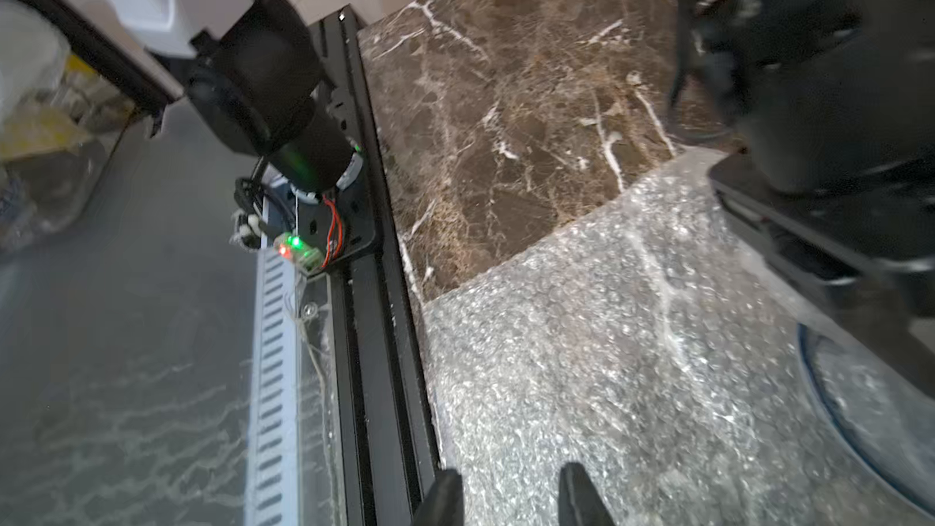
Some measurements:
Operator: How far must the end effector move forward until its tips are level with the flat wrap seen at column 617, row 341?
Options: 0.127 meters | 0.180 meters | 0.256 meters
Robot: 0.127 meters
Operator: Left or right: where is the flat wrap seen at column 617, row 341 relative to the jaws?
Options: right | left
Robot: right
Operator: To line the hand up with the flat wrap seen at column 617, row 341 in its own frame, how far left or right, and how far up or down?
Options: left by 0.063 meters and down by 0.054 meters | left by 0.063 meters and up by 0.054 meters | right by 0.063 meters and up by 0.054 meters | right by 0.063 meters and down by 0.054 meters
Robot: right by 0.063 meters and down by 0.054 meters
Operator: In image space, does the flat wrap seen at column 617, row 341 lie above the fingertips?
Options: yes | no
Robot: yes
